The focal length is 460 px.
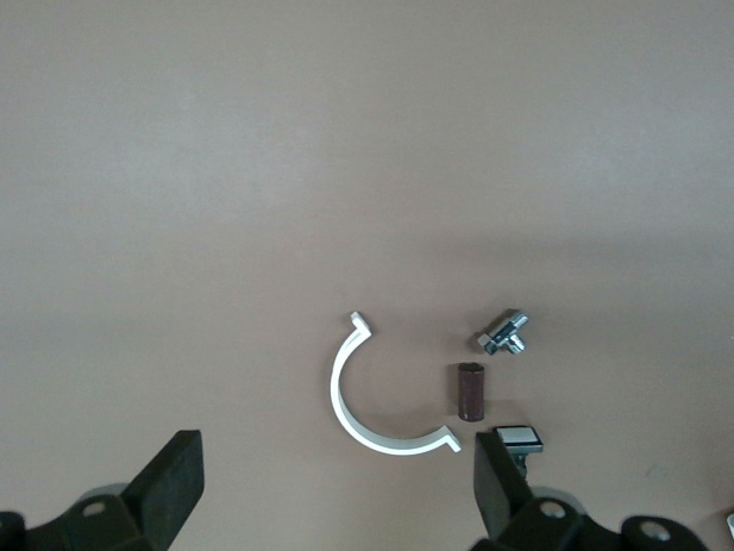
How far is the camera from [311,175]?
0.50 meters

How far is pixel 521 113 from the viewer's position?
1.597 feet

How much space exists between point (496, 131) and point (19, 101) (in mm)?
502

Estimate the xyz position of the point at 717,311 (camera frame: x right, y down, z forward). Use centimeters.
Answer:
(40.3, 4.1, 52.4)

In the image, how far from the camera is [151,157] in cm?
49.3

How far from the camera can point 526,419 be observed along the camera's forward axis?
0.54 metres

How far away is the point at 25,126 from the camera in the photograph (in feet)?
1.60

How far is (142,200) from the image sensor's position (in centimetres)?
50.0

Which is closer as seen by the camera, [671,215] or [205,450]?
[671,215]

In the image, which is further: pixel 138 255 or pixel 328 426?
pixel 328 426

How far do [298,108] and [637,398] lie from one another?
0.51 m

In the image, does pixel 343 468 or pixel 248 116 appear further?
pixel 343 468

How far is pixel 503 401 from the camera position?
0.54m

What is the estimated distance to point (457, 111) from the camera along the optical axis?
1.596 ft

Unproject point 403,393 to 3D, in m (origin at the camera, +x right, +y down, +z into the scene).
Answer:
(0.043, 0.138, 0.538)

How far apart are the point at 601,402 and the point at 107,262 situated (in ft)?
1.94

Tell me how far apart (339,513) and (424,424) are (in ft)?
0.51

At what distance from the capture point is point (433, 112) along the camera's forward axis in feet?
1.59

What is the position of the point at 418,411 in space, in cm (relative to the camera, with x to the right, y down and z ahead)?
(6.0, 16.0, 54.1)

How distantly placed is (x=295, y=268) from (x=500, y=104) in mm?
280

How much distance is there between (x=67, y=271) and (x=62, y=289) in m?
0.02
